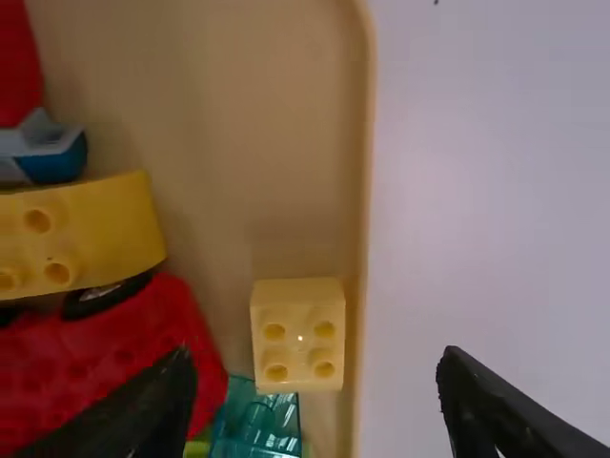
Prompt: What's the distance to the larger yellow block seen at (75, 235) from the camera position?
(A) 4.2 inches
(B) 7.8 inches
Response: A

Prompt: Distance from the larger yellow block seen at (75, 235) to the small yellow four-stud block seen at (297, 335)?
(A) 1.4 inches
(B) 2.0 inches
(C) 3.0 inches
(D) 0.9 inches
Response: C

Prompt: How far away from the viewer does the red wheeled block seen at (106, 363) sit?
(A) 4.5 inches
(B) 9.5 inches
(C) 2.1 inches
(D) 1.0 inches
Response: A

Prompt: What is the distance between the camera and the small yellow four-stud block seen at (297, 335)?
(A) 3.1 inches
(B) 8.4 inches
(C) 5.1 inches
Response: C

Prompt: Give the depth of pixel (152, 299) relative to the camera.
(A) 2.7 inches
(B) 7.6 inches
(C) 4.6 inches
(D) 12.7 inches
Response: C

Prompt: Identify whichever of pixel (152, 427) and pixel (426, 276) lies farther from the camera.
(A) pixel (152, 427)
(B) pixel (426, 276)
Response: B

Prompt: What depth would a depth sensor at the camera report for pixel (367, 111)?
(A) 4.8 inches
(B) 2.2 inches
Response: A

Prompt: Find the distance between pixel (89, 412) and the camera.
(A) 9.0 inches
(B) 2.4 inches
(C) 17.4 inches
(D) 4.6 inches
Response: B

